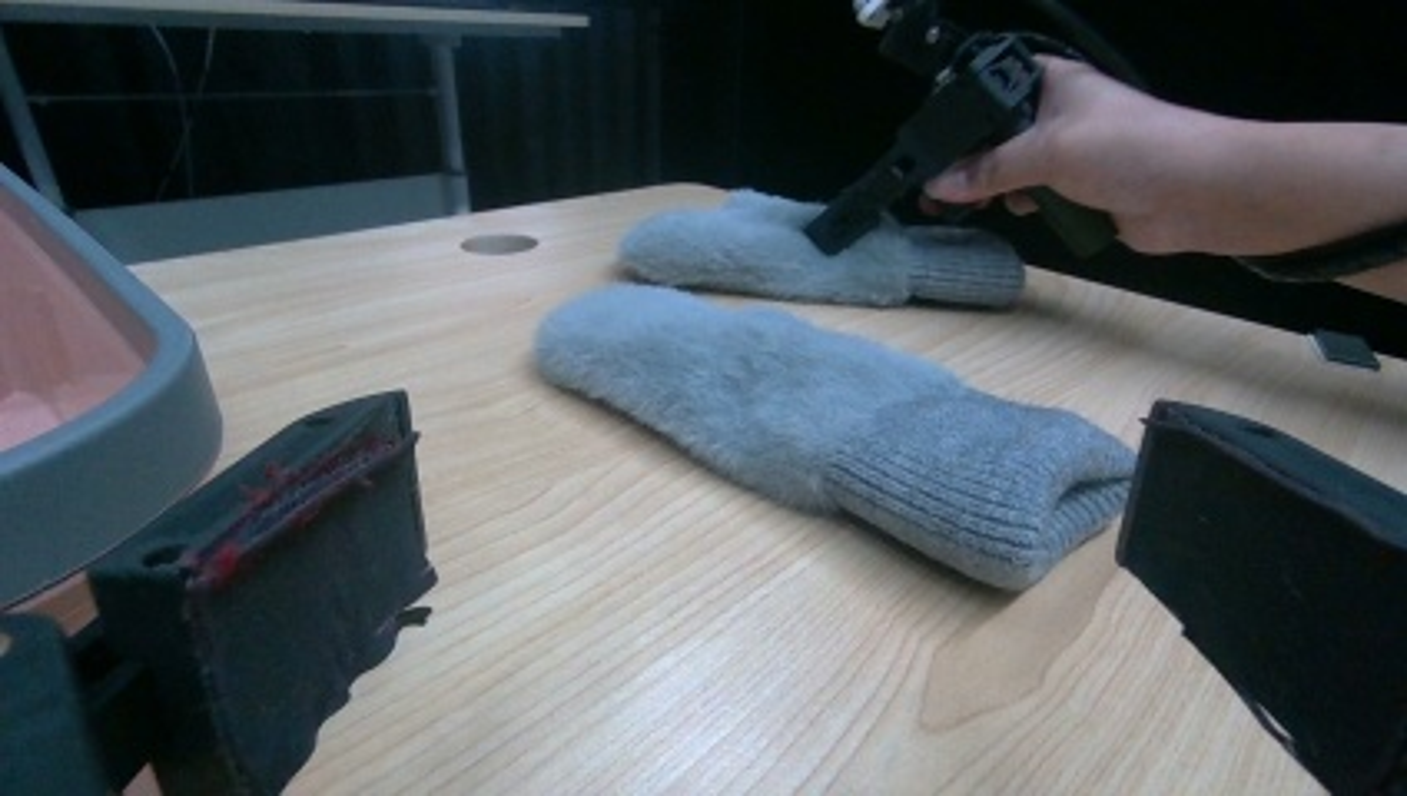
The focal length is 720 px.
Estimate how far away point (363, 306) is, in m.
0.367
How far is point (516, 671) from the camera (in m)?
0.165
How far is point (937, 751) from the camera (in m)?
0.151
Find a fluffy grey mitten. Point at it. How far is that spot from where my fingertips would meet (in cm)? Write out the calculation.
Where the fingertips would meet: at (765, 446), depth ≈ 11.4 cm
Fluffy grey mitten: at (735, 247), depth ≈ 39.6 cm
Ahead = object depth − fingertip depth = 39.6 − 11.4 = 28.2 cm
Right of the fingertips ≈ 0.7 cm
Down from the fingertips ≈ -9.1 cm
Distance = √(ahead² + right² + down²) = √(28.2² + 0.7² + (-9.1)²) = 29.6 cm
